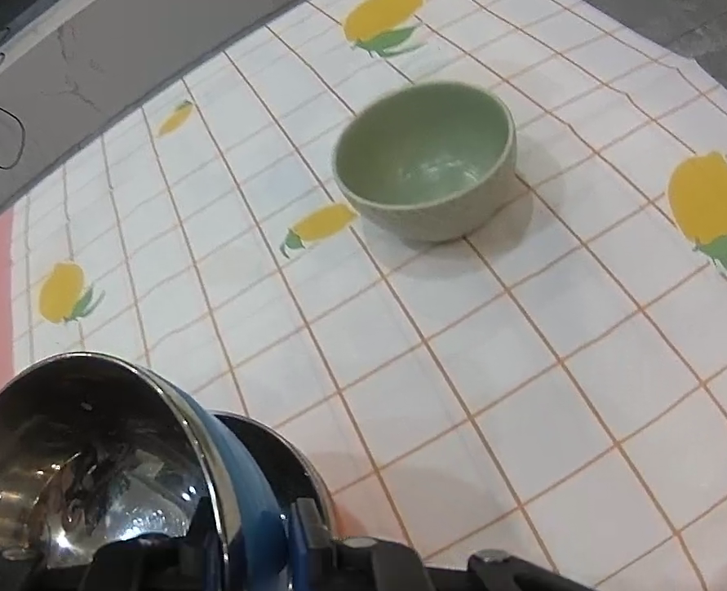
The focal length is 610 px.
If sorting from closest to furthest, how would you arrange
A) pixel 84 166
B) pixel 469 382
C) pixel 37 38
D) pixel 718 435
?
pixel 718 435, pixel 469 382, pixel 84 166, pixel 37 38

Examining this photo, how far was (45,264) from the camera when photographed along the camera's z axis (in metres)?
0.455

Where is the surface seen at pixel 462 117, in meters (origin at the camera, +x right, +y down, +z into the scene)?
(0.056, -0.097, 0.322)

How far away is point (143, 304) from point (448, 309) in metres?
0.200

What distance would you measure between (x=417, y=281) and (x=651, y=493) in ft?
0.518

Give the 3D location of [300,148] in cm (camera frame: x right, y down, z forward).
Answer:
(-4.1, -10.2, 41.6)

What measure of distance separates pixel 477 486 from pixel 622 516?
0.063m

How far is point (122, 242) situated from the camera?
0.427 meters

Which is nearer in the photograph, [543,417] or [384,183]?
[543,417]

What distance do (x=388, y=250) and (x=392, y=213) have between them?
0.177 ft

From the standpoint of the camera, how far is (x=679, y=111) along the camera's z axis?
1.065ft

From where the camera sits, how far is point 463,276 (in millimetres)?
310

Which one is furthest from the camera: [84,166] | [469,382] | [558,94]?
[84,166]

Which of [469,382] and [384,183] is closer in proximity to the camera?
[469,382]

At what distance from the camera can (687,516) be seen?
207mm

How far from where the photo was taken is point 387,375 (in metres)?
0.292

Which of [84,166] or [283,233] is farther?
[84,166]

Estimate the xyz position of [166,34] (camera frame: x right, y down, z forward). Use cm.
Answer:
(-45.5, -65.3, 135.3)

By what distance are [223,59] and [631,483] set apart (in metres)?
0.494

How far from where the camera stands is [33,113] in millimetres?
1311

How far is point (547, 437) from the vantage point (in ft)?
0.815

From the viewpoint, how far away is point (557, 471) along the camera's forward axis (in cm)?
23.8

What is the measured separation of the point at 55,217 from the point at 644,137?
1.519ft
